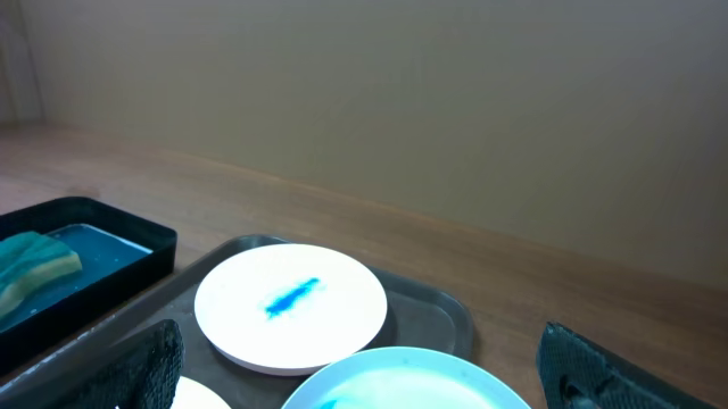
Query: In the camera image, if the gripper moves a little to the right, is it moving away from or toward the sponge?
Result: away from
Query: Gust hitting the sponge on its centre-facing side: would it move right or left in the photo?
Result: left
